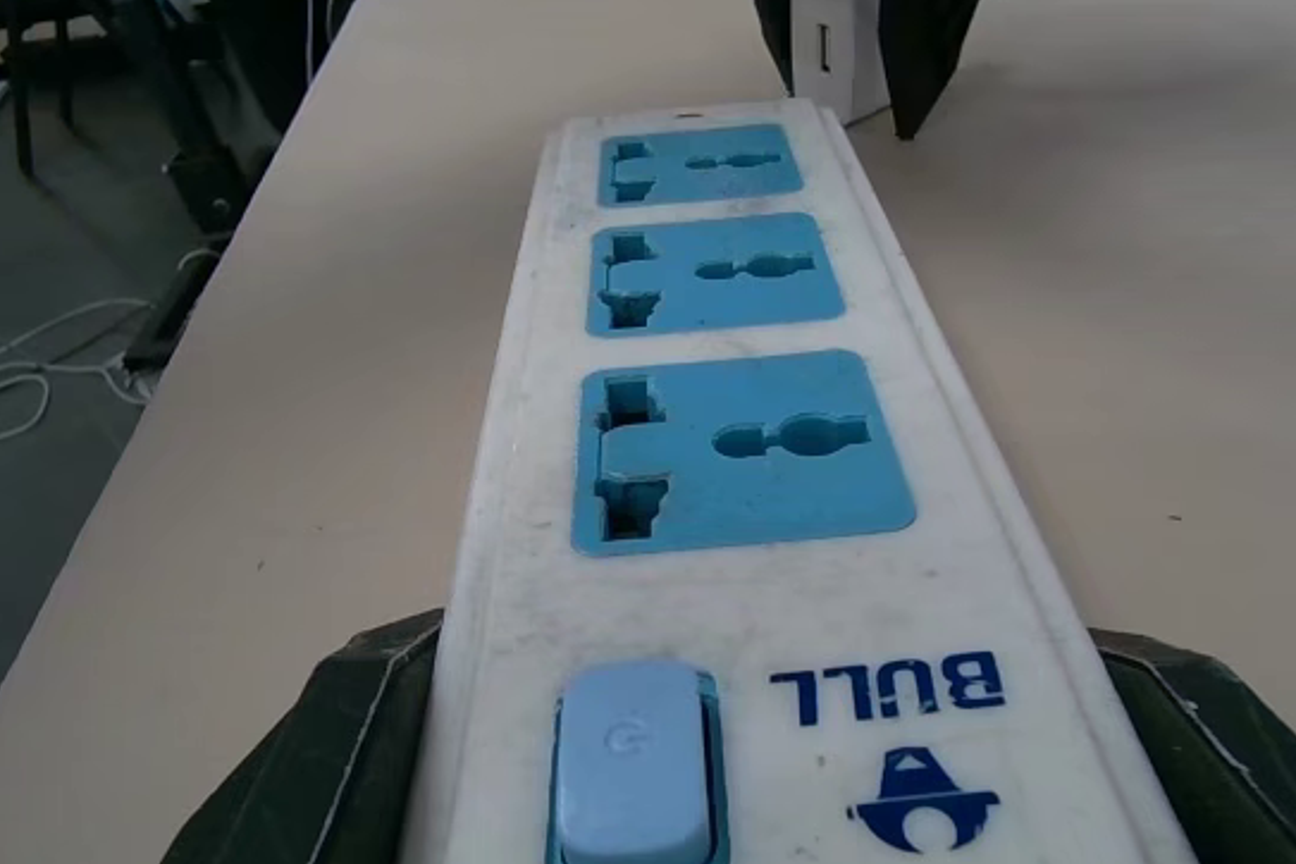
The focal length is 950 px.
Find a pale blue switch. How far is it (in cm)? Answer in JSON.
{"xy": [628, 774], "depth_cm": 6.4}
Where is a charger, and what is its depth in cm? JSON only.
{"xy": [827, 34], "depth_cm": 22.3}
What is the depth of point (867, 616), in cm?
7.7
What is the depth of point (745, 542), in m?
0.08
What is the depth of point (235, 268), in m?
0.23
